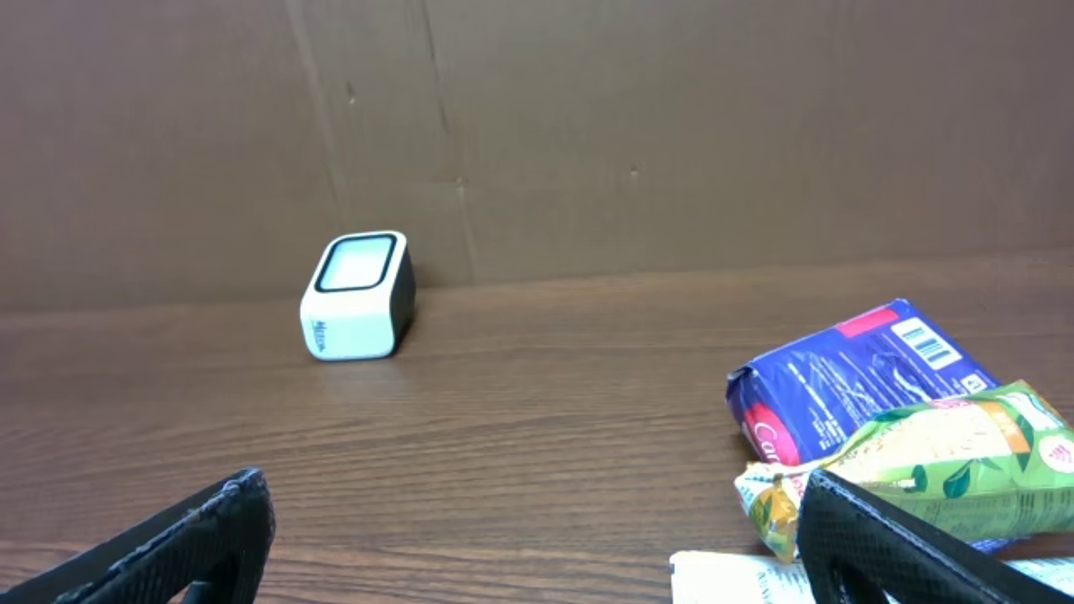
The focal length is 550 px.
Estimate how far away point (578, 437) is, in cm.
38.3
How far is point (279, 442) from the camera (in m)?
0.420
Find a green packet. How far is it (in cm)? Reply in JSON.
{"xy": [940, 462], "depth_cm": 22.0}
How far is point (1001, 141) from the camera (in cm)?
52.7
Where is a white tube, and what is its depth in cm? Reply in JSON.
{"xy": [737, 577], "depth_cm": 25.2}
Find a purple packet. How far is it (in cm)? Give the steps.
Location: (856, 378)
Opposite edges: (741, 426), (952, 340)
Span in the image = √((952 − 741)² + (426 − 340)²) = 228 px
Actual span ≈ 12.5 cm
Depth = focal length × actual span / span in the image = 550 × 12.5 / 228 = 30.2 cm
